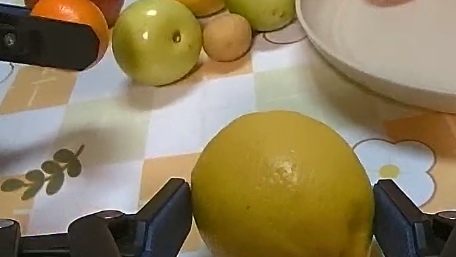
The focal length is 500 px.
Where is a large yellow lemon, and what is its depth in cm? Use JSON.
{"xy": [283, 202], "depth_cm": 11.9}
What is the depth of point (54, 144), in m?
0.245
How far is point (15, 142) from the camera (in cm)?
25.2
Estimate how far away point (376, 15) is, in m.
0.287
